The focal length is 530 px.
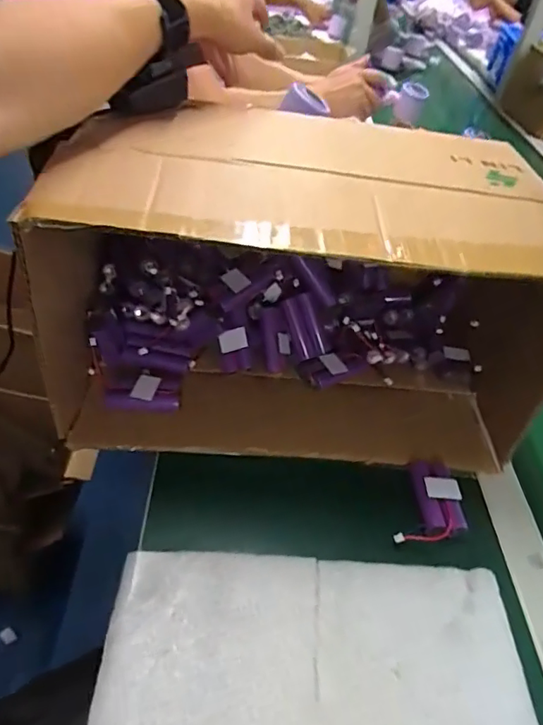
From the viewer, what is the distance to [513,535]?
446 millimetres

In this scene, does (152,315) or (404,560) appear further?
(152,315)

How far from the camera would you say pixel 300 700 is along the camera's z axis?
32.3cm

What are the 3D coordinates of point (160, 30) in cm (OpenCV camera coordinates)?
(-8.4, -25.0, 41.6)

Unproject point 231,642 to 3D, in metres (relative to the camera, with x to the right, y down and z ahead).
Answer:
(-0.026, 0.188, 0.346)

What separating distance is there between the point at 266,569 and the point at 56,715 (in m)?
0.256

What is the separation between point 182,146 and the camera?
1.351 feet

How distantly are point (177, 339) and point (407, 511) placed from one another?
0.275m

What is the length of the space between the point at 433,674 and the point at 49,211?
1.276 ft

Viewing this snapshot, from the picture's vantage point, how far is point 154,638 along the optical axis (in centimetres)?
34.7

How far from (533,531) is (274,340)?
0.294 m

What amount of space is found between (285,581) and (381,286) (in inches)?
13.67

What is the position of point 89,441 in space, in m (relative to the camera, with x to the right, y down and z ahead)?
(-0.159, 0.071, 0.467)

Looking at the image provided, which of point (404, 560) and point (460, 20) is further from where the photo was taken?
point (460, 20)

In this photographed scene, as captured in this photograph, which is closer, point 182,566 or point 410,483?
point 182,566

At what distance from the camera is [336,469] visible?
47.3 centimetres

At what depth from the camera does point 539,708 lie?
343 millimetres

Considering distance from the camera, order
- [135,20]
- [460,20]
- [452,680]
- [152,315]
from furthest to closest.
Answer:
[460,20]
[152,315]
[135,20]
[452,680]

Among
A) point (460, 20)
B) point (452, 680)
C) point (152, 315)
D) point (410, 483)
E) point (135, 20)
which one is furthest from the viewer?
point (460, 20)

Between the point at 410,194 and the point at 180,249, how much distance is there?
0.227 m

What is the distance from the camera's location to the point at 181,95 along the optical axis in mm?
490

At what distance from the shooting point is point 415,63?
1.744 metres

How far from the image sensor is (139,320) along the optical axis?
548 mm
